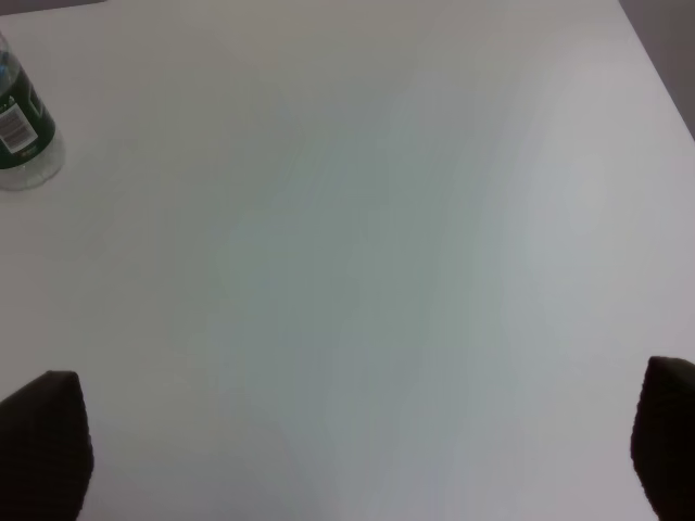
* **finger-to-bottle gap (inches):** 16.7
